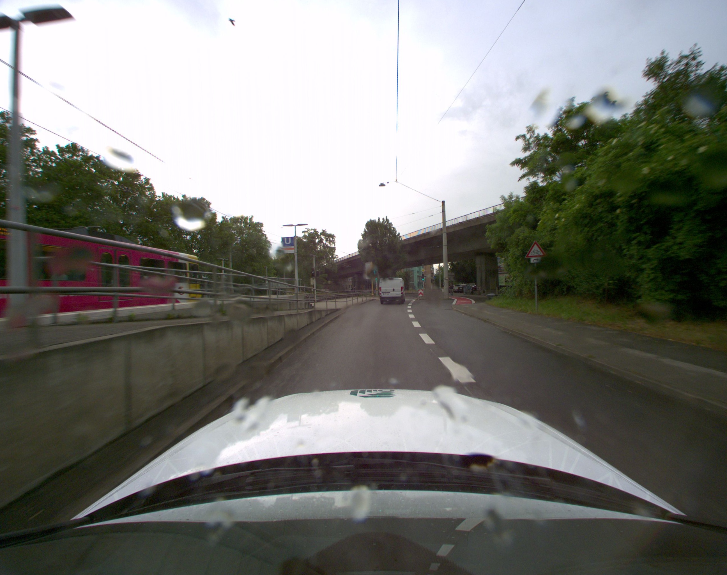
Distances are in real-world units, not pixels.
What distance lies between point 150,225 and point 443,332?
3414cm

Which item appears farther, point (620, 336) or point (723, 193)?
point (620, 336)

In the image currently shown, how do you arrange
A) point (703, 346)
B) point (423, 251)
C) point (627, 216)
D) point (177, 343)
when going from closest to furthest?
point (177, 343)
point (703, 346)
point (627, 216)
point (423, 251)

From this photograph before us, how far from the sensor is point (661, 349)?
5312 millimetres

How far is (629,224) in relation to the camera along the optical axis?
7.09 m

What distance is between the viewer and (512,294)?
1925 centimetres

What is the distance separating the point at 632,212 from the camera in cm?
679

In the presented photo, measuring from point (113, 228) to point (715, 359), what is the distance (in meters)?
37.8

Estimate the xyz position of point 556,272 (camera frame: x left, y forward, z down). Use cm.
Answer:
(-897, 1296, -62)

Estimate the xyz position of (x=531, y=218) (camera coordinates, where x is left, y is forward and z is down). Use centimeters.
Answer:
(-1069, 1779, -433)

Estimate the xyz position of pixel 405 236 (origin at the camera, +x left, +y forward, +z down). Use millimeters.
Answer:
(-6520, 48094, -8634)

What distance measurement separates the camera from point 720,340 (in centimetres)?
531

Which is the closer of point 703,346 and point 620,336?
point 703,346

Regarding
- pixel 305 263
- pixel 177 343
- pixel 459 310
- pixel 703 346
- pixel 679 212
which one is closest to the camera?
pixel 177 343

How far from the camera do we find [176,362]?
10.7 feet

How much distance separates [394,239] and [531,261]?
94.4ft

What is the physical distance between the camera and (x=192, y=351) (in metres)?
3.62

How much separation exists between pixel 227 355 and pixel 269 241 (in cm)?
5470

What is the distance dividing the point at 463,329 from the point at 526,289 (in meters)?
8.56

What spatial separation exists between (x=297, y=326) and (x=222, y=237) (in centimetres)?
3684

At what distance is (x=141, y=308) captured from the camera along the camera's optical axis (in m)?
6.38

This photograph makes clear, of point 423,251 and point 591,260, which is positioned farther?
point 423,251

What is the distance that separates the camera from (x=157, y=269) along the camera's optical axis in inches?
224
